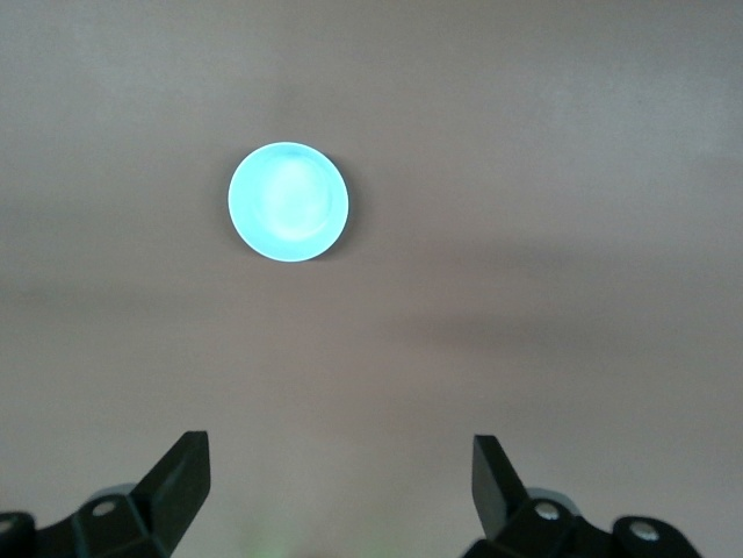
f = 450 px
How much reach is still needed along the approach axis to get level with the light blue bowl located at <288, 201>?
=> For the fingertips to be even with the light blue bowl located at <288, 201>, the arm must advance 343 millimetres.
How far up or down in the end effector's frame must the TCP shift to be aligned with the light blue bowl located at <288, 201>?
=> The up/down move of the end effector in its own frame that lines it up with the light blue bowl located at <288, 201> is 107 millimetres up.
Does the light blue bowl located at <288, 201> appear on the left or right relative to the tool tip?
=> The lateral correction needed for the light blue bowl located at <288, 201> is to the left.
